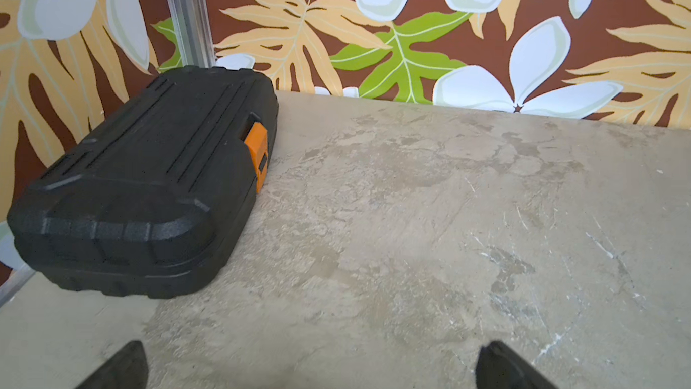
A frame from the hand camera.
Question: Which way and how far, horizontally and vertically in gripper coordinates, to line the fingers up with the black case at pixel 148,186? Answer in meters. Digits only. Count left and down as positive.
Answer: 0.113, 0.024

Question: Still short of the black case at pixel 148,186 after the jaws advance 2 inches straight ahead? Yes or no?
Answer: Yes.

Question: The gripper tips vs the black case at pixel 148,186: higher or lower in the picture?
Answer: Lower.

